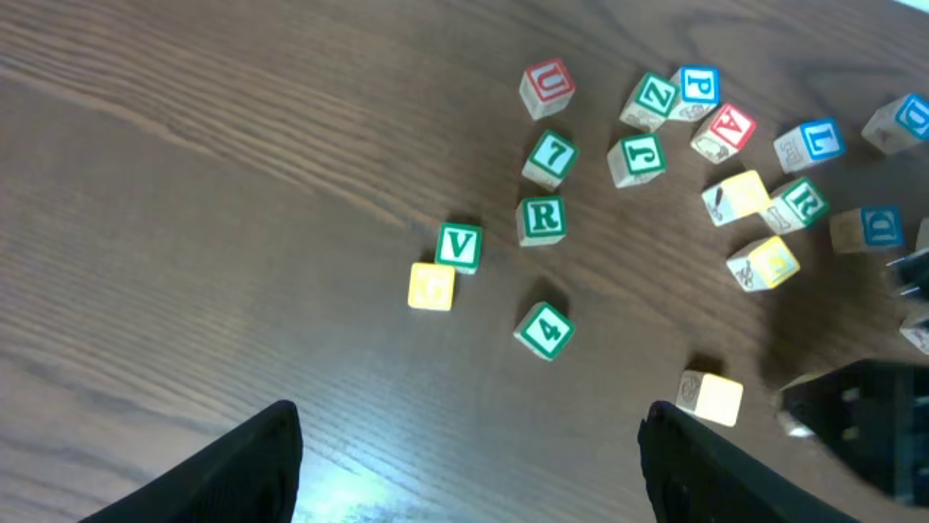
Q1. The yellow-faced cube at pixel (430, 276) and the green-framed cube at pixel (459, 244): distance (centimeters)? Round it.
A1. Straight line: 3 cm.

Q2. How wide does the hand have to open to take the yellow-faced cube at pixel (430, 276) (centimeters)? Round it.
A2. It's about 3 cm across.

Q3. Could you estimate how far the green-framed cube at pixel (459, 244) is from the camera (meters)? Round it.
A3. Approximately 0.34 m.

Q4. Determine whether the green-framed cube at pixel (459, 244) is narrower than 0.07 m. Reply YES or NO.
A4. YES.

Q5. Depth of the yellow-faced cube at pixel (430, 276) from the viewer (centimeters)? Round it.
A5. Somewhere near 33 cm.

